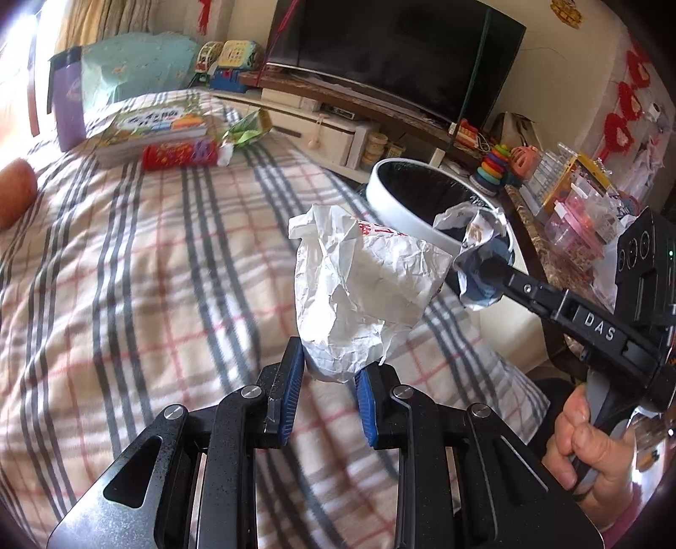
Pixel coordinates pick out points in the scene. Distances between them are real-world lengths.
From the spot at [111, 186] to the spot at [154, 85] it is 60 in.
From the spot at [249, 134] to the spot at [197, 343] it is 10 in.
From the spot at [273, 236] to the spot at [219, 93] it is 58 in.
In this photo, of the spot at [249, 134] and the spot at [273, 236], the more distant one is the spot at [249, 134].
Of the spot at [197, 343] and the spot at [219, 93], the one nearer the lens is the spot at [197, 343].
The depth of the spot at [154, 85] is 39 in.
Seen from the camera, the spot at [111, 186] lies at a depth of 8 in.
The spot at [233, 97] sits 43 in from the camera.
